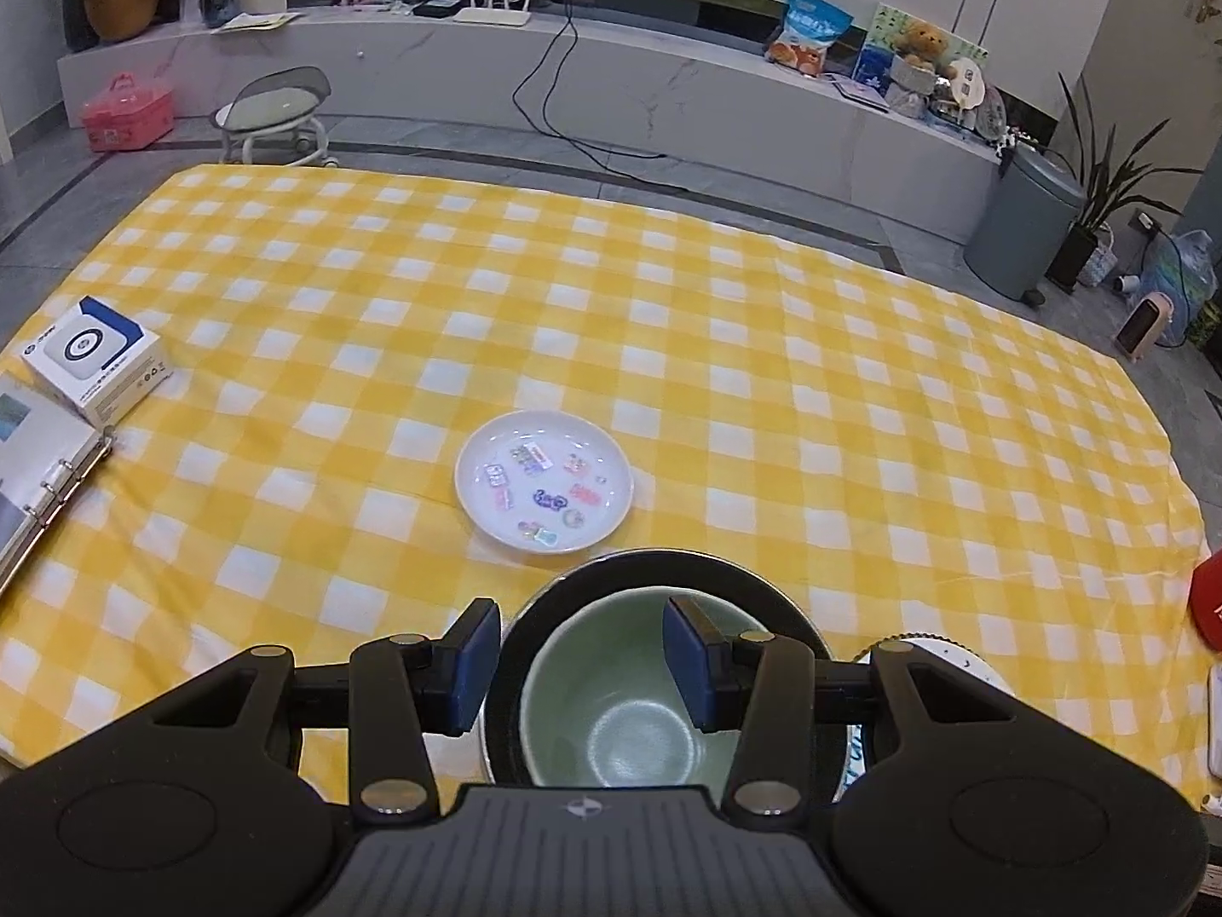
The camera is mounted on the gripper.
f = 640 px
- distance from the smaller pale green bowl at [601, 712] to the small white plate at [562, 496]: 15.1 centimetres
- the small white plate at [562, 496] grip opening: 10.0 centimetres
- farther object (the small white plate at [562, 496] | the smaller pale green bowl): The small white plate
